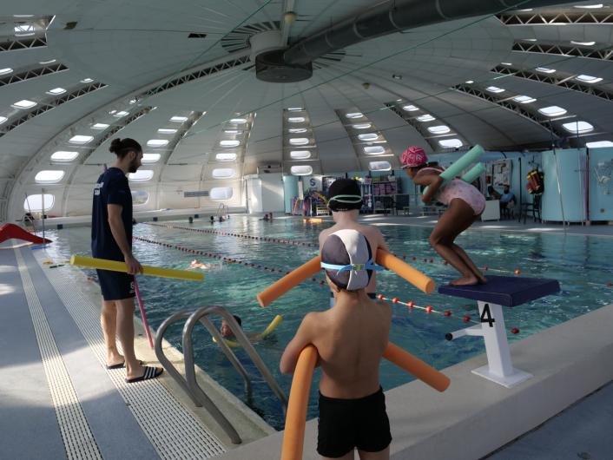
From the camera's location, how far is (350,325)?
1.55m

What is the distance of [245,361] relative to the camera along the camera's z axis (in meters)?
4.29

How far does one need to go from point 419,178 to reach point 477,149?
0.53m

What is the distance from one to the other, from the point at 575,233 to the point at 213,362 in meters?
12.3

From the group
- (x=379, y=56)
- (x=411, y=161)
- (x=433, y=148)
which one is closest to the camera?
(x=411, y=161)

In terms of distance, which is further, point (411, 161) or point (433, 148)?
point (433, 148)

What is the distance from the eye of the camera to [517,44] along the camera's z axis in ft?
57.7

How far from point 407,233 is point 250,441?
13337 millimetres

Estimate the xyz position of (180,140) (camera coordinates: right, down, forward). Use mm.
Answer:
(-9948, -7077, 33562)

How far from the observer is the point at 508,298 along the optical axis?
2.40 metres

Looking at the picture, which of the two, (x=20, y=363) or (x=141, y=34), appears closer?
(x=20, y=363)

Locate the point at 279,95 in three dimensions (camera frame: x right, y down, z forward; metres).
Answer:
(-1.61, -7.94, 25.08)

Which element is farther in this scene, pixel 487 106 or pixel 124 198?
pixel 487 106

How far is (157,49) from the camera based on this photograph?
1611 centimetres

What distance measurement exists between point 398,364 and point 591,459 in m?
1.31

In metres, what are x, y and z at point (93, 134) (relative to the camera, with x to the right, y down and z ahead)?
(-14.86, -6.63, 29.70)

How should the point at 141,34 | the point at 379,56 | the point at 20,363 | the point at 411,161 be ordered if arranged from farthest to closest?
the point at 379,56
the point at 141,34
the point at 20,363
the point at 411,161

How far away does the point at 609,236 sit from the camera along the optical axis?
11.6m

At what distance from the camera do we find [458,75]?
68.8 feet

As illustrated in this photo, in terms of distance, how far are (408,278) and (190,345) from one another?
1.42 metres

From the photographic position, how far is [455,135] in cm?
3450

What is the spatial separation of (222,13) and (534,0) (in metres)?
8.67

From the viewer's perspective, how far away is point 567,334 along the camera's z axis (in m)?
3.25
